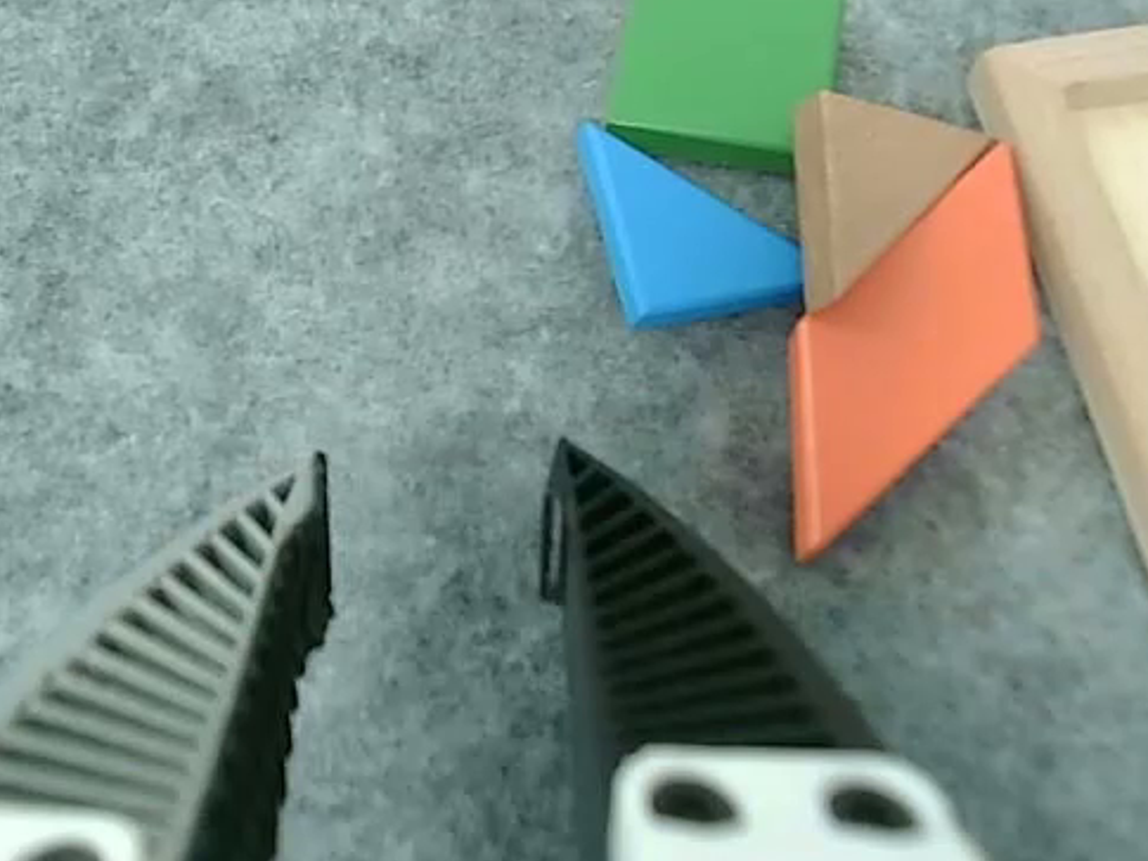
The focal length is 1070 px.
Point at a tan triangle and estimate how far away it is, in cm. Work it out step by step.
Position in the image: (874, 162)
Opposite edges: (797, 121), (906, 230)
Span in the image = sqrt((906 - 797)^2 + (230 - 121)^2) = 154 px
Real span ≈ 2.2 cm
Depth = focal length * real span / span in the image = 1070 * 2.2 / 154 = 15.3 cm
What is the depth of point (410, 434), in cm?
15.4
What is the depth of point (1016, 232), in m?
0.151
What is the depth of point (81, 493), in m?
0.153
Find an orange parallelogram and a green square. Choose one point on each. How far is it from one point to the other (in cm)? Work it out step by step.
Orange parallelogram: pixel (910, 348), depth ≈ 14.4 cm
Green square: pixel (725, 43), depth ≈ 16.9 cm
Offset in the image plane ≈ 5.0 cm
Depth offset = 16.9 - 14.4 = 2.5 cm
Total distance = sqrt(offset in the image plane^2 + depth offset^2) = sqrt(5.0^2 + 2.5^2) = 5.6 cm
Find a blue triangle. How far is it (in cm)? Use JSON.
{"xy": [689, 256], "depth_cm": 15.3}
